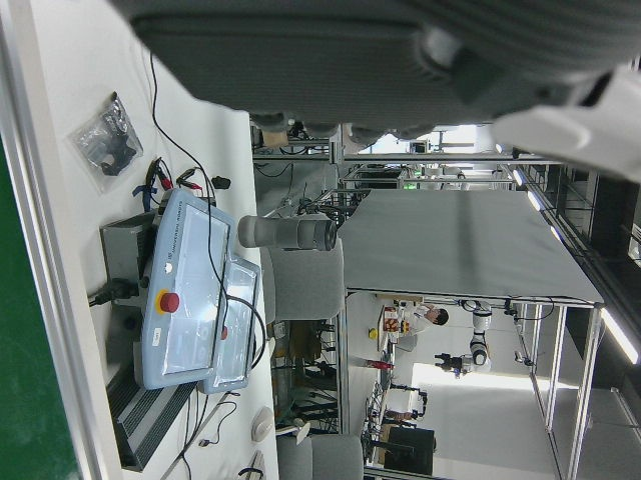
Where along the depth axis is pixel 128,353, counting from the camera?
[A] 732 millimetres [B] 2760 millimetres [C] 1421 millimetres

A

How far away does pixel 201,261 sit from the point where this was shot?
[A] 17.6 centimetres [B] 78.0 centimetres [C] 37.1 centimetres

B

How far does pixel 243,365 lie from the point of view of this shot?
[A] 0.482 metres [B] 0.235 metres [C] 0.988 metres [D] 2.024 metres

C

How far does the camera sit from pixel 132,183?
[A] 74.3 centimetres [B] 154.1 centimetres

A

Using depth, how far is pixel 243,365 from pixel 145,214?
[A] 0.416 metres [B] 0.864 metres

A

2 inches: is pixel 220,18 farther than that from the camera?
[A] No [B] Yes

B

